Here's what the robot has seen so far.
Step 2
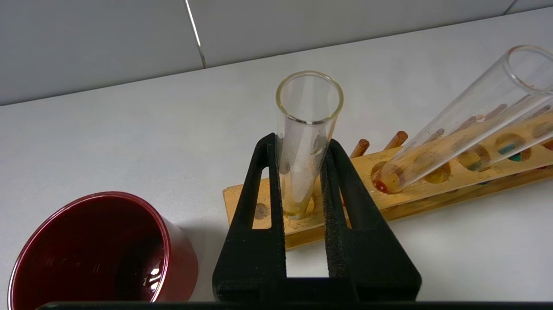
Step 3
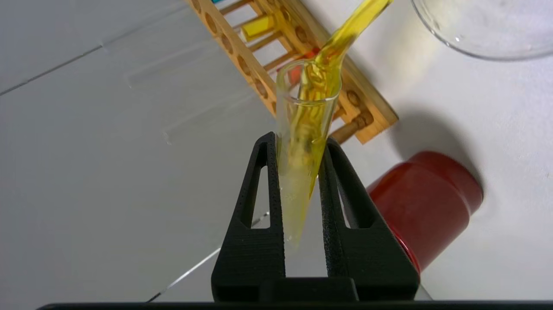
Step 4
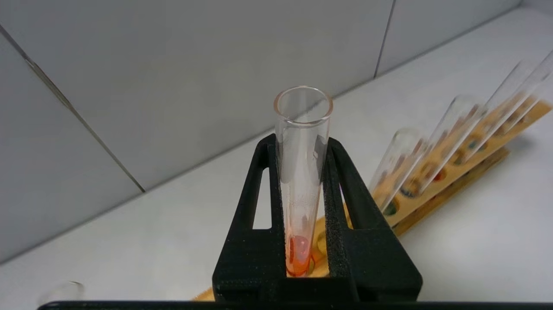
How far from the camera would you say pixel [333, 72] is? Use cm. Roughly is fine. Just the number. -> 41
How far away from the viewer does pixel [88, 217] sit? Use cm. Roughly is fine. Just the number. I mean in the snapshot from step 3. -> 42
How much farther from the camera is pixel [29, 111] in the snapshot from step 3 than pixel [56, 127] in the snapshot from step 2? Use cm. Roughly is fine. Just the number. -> 14
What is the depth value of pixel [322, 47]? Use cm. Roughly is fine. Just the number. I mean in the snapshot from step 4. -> 36
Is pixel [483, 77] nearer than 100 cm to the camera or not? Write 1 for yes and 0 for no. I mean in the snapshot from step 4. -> 1
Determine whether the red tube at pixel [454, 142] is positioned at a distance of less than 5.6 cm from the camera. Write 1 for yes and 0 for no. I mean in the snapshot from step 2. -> 0
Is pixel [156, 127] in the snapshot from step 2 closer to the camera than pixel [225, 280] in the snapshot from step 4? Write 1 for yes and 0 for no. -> 0
